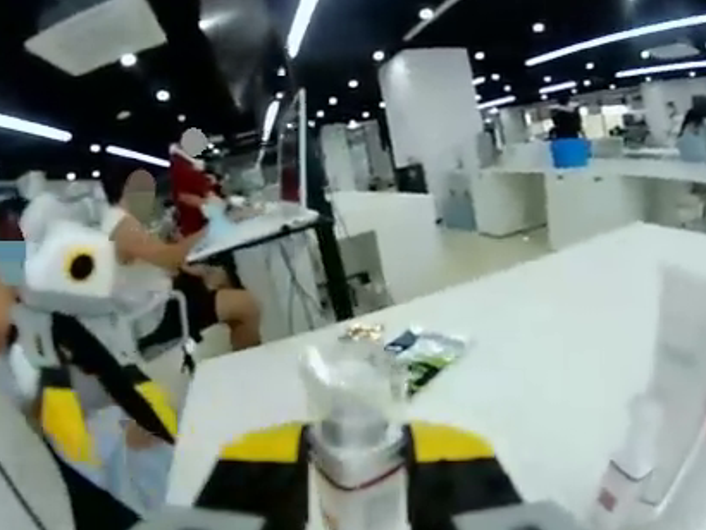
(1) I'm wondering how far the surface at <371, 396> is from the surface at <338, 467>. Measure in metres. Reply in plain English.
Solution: Close to 0.03 m.
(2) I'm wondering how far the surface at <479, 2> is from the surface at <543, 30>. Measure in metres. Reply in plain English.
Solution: Close to 1.45 m.
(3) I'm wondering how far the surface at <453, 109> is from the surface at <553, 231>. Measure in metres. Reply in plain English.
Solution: Close to 2.50 m.
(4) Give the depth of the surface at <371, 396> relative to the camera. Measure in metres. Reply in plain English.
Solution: Around 0.10 m.
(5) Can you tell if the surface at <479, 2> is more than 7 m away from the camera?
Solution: no
